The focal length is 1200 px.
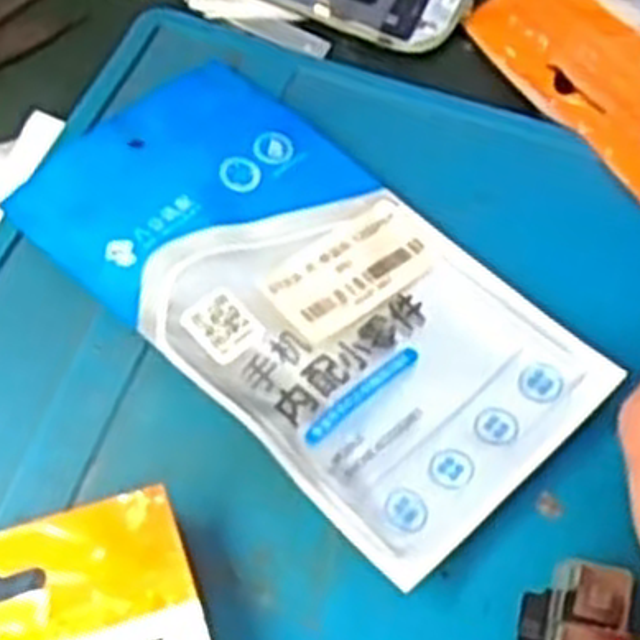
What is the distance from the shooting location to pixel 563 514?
24.9 cm

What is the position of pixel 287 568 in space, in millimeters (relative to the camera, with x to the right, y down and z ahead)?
(-6, 50, 238)

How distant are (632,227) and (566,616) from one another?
98 mm

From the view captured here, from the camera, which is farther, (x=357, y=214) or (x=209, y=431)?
(x=357, y=214)

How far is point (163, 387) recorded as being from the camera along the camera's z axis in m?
0.25

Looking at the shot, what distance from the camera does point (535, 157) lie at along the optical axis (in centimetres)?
29.3

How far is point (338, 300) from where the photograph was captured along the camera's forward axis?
0.26m

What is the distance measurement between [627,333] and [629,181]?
4.2 centimetres

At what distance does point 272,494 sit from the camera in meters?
0.24

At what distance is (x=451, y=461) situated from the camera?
0.807 ft

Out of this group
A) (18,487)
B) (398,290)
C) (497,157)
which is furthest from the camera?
(497,157)

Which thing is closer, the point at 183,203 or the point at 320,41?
the point at 183,203

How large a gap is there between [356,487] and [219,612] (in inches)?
1.45

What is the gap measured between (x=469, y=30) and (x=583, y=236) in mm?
69

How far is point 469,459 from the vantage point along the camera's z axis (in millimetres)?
246

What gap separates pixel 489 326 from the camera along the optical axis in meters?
0.26

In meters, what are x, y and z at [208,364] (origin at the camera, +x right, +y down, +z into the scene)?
(-0.023, 0.009, 0.246)

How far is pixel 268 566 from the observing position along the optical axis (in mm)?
237

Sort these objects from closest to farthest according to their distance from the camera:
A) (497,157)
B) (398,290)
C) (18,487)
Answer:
(18,487)
(398,290)
(497,157)

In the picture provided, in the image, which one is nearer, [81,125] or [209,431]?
[209,431]

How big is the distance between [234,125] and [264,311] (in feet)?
0.17

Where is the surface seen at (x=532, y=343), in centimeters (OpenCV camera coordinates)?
(4.5, 0.5, 26.1)

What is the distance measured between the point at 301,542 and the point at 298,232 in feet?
0.23
